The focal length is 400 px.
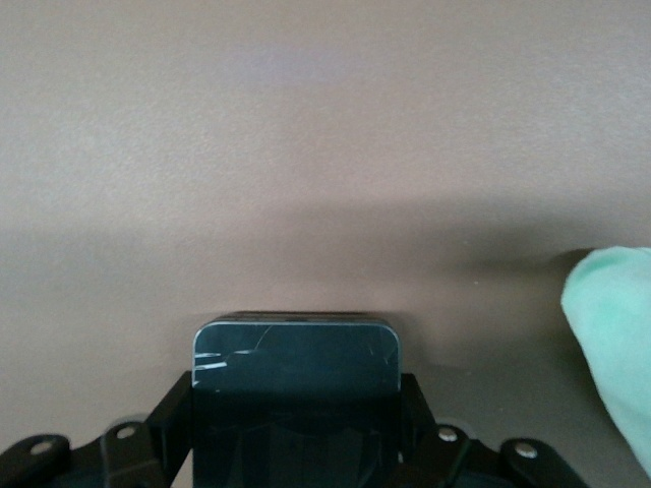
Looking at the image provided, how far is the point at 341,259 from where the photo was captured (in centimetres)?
14.8

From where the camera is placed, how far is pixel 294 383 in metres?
0.14

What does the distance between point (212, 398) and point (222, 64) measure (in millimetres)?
118

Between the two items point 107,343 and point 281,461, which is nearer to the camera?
point 281,461

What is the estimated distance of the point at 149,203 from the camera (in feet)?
0.48

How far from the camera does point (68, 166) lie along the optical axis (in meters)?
0.15

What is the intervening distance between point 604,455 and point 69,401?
0.703 ft

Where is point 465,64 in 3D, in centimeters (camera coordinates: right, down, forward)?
(4.8, -6.4, 13.7)

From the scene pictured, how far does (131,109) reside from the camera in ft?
0.47

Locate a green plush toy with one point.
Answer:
[614, 346]

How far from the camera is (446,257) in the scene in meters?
0.15

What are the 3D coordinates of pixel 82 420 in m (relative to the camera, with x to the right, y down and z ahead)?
(-0.101, 0.072, 0.160)

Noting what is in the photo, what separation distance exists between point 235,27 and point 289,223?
7.2 centimetres

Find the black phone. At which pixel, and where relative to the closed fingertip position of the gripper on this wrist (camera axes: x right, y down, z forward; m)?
(295, 361), offset (0.000, -0.020, -0.028)

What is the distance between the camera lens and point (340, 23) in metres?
0.14

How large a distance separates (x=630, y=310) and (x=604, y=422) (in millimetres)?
66

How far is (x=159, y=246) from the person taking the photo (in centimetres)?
15.0
